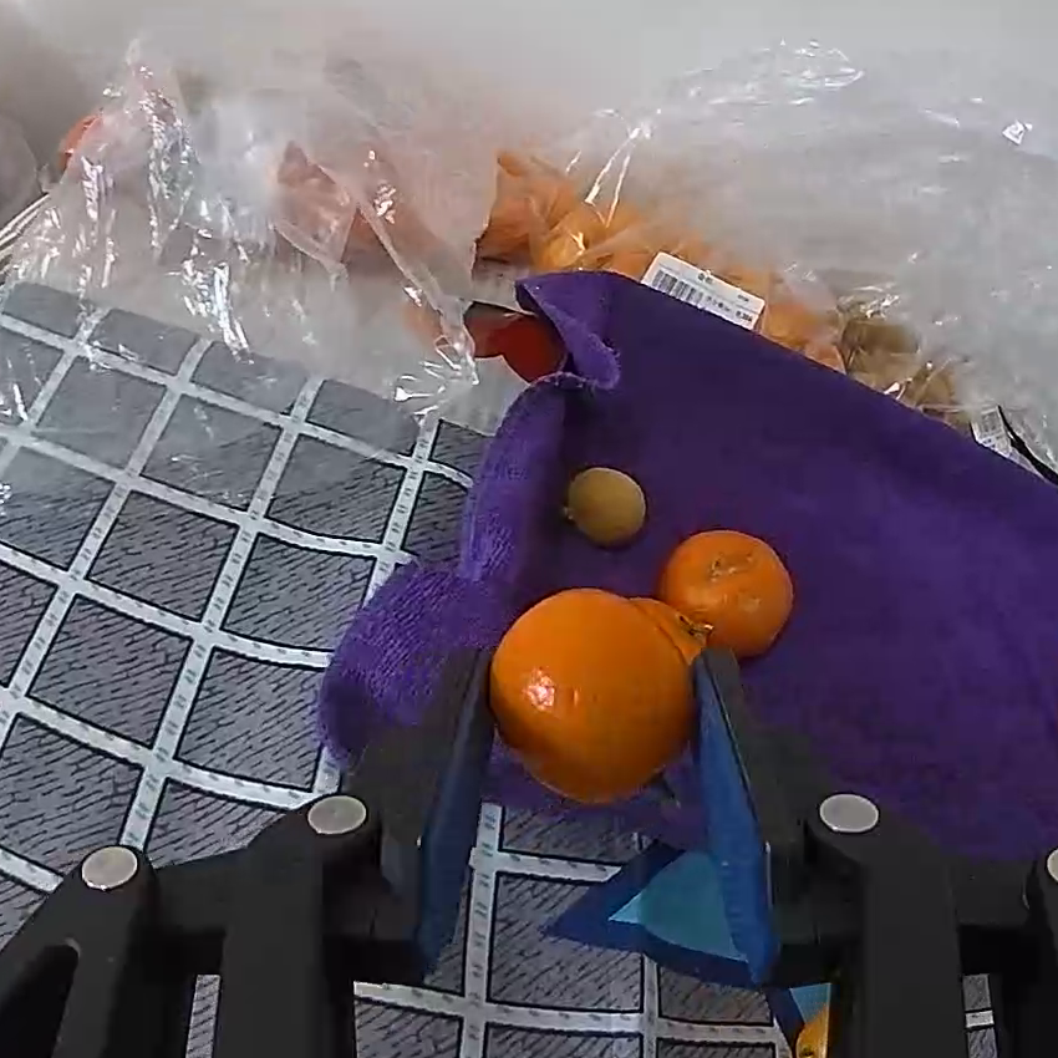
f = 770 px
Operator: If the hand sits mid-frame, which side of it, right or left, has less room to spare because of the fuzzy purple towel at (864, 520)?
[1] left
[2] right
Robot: [2] right
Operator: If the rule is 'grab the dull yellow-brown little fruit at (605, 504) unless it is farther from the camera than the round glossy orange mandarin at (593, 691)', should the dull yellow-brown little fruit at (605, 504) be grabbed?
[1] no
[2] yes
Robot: [1] no
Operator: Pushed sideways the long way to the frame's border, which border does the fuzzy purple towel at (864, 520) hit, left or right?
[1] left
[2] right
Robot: [1] left
